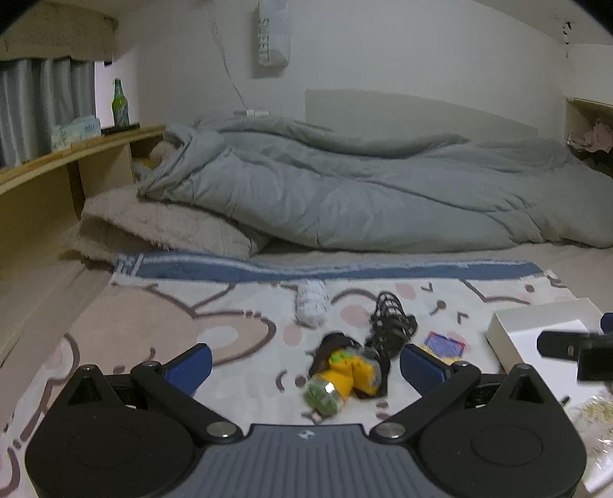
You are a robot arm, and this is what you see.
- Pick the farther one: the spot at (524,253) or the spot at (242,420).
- The spot at (524,253).
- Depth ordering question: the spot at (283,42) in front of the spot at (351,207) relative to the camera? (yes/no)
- No.
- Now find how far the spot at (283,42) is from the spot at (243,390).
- 1.085 m.
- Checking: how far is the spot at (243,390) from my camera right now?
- 0.336 m.
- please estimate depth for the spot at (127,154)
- 0.727 m.
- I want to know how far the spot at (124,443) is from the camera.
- 0.048 m.
